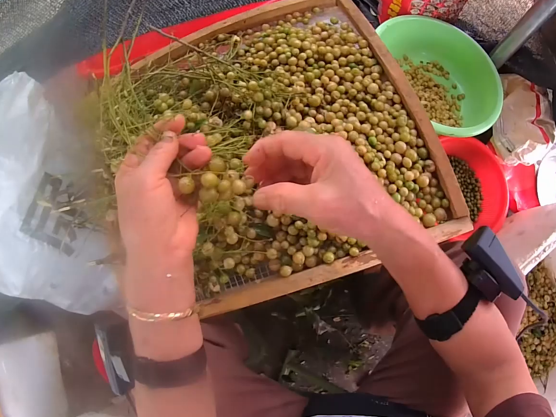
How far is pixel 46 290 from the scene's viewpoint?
0.398 meters

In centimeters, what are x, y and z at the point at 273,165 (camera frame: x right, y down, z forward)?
(-0.4, -3.6, 24.5)

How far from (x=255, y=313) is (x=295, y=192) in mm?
506

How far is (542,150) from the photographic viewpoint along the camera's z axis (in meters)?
0.507

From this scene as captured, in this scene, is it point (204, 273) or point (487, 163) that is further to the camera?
point (487, 163)

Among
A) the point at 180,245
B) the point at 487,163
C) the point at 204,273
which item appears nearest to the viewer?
the point at 180,245

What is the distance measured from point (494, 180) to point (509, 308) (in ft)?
1.576

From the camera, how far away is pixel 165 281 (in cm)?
19.8

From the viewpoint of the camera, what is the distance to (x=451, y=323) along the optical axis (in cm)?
20.2

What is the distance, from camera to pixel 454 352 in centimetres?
20.1

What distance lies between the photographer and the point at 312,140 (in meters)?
0.212

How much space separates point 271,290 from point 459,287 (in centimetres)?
24.6

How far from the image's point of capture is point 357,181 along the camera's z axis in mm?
203

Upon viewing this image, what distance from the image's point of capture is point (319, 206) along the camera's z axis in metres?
0.201

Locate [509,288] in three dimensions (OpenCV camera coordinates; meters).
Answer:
(0.200, 0.062, 0.191)

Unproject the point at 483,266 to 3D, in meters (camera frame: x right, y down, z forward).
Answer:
(0.170, 0.043, 0.199)

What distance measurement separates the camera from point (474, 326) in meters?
0.195

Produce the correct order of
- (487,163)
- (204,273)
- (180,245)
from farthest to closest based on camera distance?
(487,163)
(204,273)
(180,245)

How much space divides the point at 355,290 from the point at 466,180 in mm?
407

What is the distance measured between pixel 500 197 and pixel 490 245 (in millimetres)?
520

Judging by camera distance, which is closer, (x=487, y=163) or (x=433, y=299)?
(x=433, y=299)

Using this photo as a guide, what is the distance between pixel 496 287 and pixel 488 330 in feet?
0.124
